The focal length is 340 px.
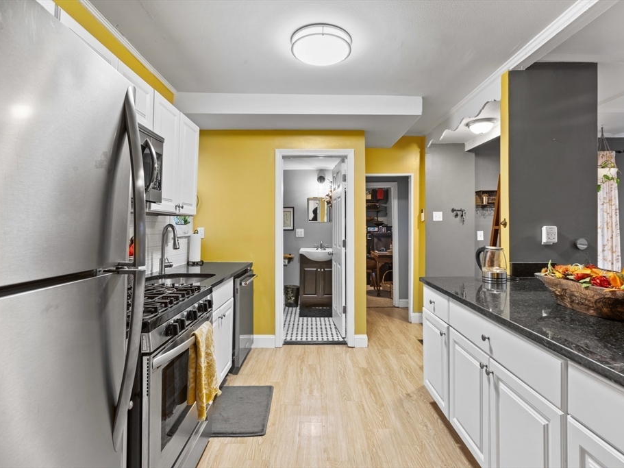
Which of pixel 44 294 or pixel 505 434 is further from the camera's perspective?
pixel 505 434

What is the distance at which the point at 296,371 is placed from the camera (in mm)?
2926

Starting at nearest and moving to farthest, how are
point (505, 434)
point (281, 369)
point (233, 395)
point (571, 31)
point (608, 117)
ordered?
point (505, 434)
point (571, 31)
point (233, 395)
point (281, 369)
point (608, 117)

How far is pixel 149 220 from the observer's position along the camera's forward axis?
2.66 m

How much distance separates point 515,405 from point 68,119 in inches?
65.3

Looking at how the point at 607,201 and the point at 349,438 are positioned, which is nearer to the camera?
the point at 349,438

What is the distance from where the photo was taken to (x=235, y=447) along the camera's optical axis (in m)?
1.93

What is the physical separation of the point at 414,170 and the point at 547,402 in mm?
3754

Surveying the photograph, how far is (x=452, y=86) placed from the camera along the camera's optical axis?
2.94 m

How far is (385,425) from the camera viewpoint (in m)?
2.10

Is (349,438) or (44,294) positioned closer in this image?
(44,294)

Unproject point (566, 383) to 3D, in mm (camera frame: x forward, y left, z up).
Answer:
(1011, -783, -458)

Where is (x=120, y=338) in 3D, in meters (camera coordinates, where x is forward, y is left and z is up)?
(0.93, 0.52, -0.29)

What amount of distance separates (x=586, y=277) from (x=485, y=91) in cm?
211

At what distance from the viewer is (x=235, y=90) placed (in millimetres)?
3031

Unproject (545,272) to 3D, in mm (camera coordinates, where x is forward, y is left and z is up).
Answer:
(1640, -1163, -191)

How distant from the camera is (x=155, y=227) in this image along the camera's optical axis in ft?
9.03

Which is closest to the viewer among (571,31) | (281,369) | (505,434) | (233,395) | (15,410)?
(15,410)

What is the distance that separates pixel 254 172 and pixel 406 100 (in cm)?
166

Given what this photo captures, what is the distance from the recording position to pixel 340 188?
3.70 m

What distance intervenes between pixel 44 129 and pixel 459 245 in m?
4.54

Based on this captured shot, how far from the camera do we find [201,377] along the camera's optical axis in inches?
64.4

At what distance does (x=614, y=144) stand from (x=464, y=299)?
4.41m
